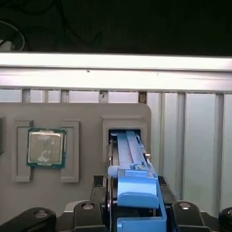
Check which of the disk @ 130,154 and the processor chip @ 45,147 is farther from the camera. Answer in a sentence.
The processor chip is more distant.

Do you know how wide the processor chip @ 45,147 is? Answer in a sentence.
That'd be about 3.6 centimetres.

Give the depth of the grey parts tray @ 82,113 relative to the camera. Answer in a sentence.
The grey parts tray @ 82,113 sits about 27.3 centimetres away.

